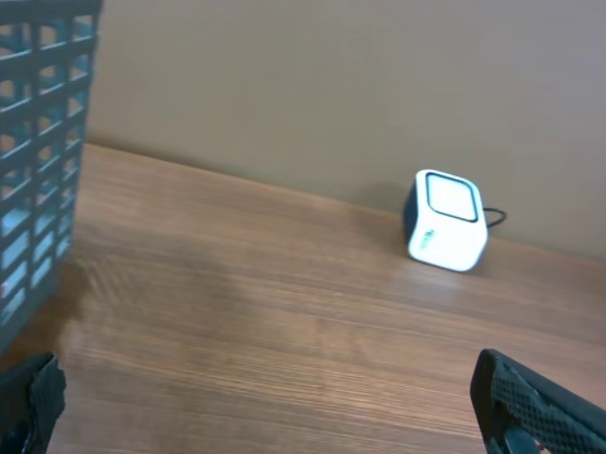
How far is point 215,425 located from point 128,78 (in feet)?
1.61

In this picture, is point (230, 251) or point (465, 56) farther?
point (465, 56)

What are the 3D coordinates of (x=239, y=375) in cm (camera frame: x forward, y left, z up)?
(31.3, 5.0, -11.5)

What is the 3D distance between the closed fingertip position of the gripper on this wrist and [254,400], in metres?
0.23

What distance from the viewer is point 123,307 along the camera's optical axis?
0.34 m

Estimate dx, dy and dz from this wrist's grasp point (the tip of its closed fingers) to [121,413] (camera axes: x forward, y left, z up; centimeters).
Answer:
(16.4, 11.0, -8.9)

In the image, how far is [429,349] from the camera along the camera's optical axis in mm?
405

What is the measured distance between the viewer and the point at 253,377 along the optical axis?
1.034 ft

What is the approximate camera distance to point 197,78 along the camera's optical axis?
0.57 metres

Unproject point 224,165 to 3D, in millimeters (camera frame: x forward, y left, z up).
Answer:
(633, 124, 96)

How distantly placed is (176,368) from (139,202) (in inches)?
9.87

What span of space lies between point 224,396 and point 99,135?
1.571 ft

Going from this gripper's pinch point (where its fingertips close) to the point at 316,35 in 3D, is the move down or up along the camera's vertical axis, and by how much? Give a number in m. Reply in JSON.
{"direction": "up", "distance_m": 0.287}

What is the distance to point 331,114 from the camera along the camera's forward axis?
0.60m

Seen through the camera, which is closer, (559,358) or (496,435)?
(496,435)

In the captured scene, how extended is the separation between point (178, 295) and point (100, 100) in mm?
373

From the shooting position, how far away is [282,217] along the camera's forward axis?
1.809ft

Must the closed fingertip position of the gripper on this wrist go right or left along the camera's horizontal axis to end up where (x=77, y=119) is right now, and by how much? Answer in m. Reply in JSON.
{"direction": "left", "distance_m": 0.135}

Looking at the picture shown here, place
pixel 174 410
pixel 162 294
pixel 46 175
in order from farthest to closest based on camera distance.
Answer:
1. pixel 162 294
2. pixel 174 410
3. pixel 46 175

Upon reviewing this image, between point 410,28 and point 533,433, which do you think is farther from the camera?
point 410,28

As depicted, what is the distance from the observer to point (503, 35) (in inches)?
21.80

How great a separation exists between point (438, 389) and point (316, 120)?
394mm

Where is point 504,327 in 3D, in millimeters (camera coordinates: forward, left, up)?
(474, -223, -112)

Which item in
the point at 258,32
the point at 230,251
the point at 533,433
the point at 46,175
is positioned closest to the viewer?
the point at 533,433

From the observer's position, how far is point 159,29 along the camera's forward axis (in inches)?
20.91

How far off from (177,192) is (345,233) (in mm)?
230

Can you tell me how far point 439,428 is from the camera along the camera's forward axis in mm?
327
